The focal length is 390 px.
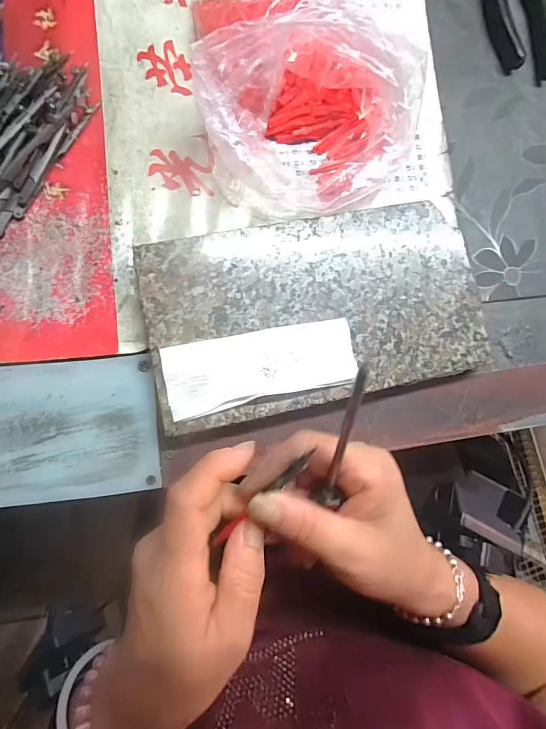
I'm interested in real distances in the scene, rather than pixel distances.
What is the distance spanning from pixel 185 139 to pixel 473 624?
1.274 ft

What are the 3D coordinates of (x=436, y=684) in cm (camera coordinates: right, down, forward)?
(9.6, 18.8, 23.7)

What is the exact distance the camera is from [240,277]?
269 mm

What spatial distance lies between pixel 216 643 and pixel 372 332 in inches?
8.09

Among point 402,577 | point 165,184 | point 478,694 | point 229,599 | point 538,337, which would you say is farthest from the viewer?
point 538,337

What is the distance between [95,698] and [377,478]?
0.20 meters

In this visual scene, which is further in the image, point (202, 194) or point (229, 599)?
point (202, 194)

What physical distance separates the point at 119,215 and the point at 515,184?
1.077 feet

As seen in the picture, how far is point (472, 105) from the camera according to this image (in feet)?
1.09

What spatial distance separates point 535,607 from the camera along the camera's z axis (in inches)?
11.36

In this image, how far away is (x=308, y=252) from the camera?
10.97 inches

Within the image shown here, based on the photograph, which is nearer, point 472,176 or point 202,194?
point 202,194

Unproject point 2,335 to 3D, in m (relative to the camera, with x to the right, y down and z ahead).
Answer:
(-0.192, -0.021, 0.265)

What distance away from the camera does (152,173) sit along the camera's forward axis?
0.948 feet

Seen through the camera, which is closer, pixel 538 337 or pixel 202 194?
pixel 202 194

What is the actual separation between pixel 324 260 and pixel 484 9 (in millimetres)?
290

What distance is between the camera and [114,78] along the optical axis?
0.29 metres

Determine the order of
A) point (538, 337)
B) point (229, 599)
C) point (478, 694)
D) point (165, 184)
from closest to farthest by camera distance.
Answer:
point (229, 599)
point (478, 694)
point (165, 184)
point (538, 337)

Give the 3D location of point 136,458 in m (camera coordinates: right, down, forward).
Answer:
(-0.095, 0.065, 0.267)

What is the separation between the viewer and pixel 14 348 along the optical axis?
0.869 feet

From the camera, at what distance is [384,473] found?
20.5 cm

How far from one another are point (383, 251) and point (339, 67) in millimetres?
143

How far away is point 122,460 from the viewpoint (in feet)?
0.87
